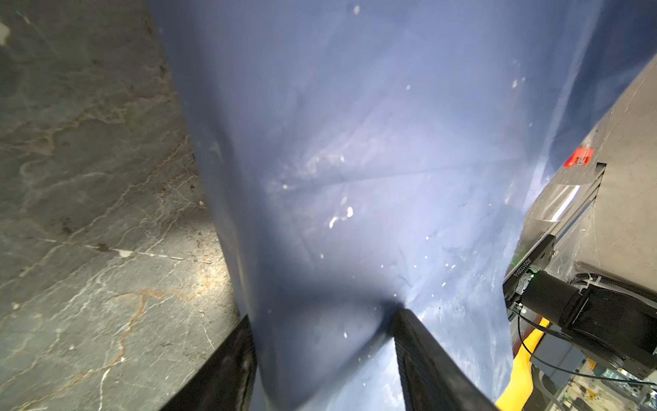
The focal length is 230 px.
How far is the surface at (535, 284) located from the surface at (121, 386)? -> Approximately 499 mm.
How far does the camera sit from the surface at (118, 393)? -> 119 mm from the camera.
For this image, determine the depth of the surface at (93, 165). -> 88 mm.
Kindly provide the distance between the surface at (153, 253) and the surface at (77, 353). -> Approximately 53 mm.
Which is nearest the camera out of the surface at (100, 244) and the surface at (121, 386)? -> The nearer one is the surface at (100, 244).
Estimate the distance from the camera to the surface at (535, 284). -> It's roughly 362 mm from the lens.
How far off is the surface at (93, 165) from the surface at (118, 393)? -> approx 112 mm
